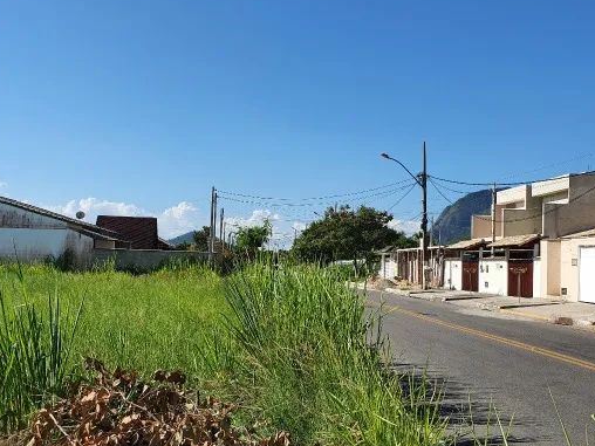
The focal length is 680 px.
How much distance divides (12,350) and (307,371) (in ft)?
7.84

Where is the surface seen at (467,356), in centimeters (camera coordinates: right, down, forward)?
(319, 250, 1267)

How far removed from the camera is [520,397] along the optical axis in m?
8.67

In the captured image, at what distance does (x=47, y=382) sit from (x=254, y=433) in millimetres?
1495

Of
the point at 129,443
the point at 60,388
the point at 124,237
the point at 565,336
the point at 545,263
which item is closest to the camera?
the point at 129,443

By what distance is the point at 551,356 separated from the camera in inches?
517

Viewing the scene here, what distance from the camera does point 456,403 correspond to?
7868 millimetres

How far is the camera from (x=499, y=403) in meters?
8.13

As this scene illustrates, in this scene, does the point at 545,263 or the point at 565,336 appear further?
the point at 545,263

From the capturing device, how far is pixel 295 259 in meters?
8.72

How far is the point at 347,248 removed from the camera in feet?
229

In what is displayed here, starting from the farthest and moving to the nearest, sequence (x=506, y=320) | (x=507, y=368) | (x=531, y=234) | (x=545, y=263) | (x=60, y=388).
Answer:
(x=531, y=234) > (x=545, y=263) > (x=506, y=320) > (x=507, y=368) > (x=60, y=388)

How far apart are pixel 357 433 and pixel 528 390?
597 cm

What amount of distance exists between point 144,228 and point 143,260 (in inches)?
1074

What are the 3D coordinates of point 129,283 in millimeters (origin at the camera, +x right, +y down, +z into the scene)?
(-3780, 1371, 15266)

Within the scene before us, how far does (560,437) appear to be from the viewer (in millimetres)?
6634

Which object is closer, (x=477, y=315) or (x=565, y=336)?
(x=565, y=336)

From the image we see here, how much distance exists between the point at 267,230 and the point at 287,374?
8.19 m

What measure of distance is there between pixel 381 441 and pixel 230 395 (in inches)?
89.1

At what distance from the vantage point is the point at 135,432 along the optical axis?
12.5 ft

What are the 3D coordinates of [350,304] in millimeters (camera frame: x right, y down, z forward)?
(547, 843, 6963)

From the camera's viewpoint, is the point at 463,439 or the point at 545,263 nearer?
the point at 463,439

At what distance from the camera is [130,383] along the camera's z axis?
4.62 m
